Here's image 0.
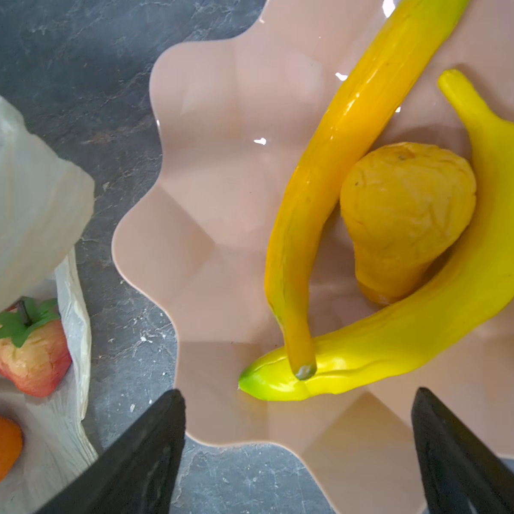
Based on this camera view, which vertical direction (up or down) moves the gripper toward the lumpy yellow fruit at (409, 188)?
Up

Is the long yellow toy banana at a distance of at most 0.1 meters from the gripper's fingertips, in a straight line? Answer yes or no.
Yes

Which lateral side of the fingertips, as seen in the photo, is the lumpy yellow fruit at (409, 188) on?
Right

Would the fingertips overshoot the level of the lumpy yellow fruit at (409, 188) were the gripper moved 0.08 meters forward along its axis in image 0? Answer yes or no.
Yes

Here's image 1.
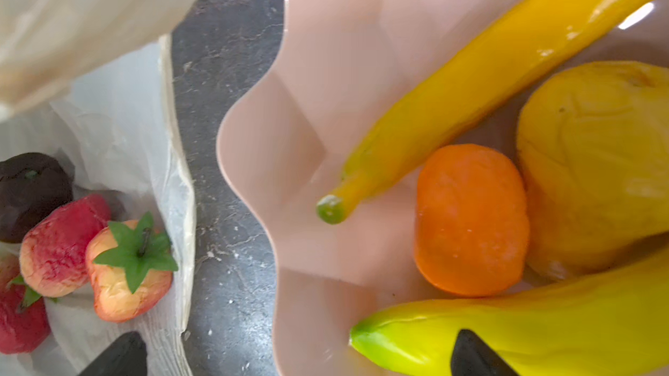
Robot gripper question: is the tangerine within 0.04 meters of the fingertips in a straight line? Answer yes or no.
No

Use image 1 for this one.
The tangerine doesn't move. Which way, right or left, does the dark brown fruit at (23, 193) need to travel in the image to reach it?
Right

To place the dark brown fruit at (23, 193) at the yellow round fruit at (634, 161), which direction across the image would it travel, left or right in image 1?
Right

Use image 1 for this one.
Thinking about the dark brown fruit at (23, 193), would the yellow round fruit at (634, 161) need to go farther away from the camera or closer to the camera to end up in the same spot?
Farther

